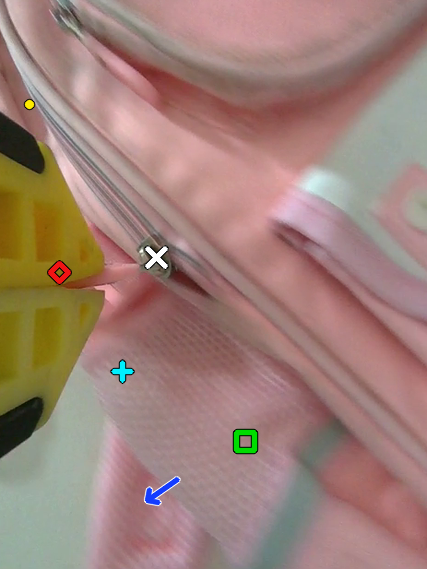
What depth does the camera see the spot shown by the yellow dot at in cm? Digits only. 15.2
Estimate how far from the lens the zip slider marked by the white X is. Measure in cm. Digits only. 12.4
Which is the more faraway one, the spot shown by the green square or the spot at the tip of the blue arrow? spot at the tip of the blue arrow
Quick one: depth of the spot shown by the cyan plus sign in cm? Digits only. 13.0
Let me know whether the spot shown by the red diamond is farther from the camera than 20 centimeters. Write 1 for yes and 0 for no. 0
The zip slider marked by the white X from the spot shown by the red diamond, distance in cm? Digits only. 5.6
